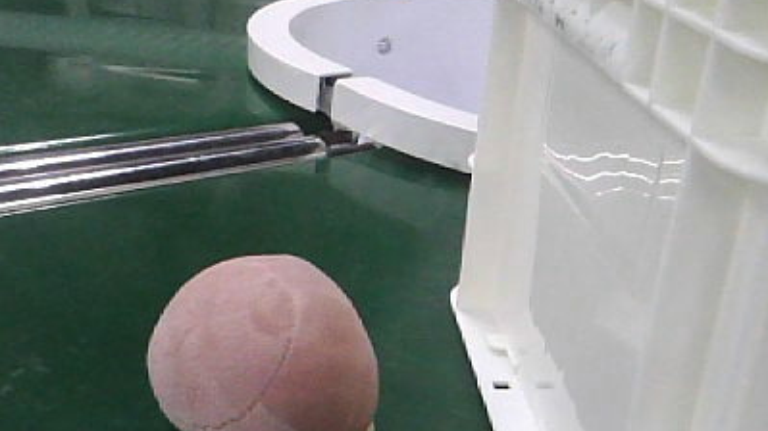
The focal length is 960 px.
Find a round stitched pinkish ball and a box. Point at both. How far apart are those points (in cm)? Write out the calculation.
Round stitched pinkish ball: at (260, 351), depth: about 33.0 cm
Box: at (761, 278), depth: about 21.5 cm
Gap across the image: about 13.4 cm
Depth gap = 33.0 - 21.5 = 11.5 cm
Total distance = sqrt(gap across the image^2 + depth gap^2) = sqrt(13.4^2 + 11.5^2) = 17.7 cm
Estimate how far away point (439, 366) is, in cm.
44.3
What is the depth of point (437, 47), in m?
1.12
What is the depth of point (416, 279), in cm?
51.9
